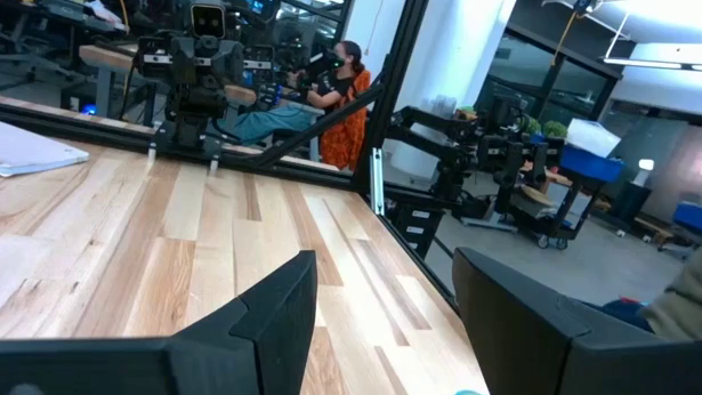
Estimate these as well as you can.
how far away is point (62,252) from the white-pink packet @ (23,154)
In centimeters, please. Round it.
24 cm
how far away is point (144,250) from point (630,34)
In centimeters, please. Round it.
570 cm
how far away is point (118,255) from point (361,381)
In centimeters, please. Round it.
28 cm
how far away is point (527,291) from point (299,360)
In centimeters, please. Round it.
5 cm
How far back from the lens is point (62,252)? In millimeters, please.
360 mm
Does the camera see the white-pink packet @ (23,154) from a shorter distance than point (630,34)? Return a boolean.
true
